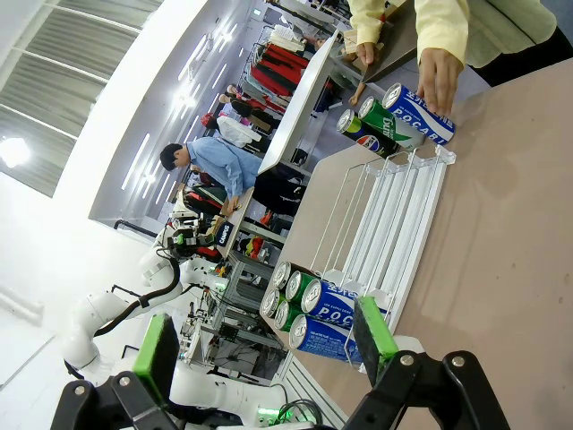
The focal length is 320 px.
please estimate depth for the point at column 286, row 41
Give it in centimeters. around 378.2 centimeters
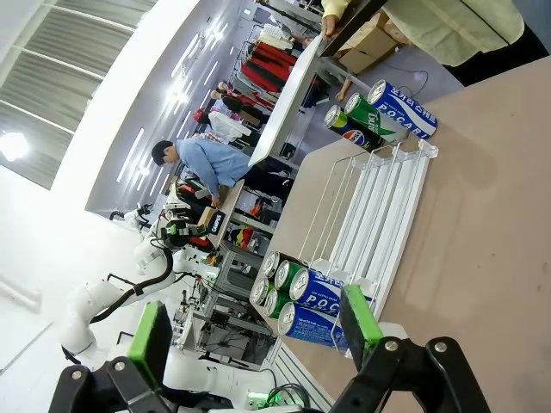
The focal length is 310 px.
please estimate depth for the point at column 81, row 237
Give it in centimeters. around 363.5 centimeters
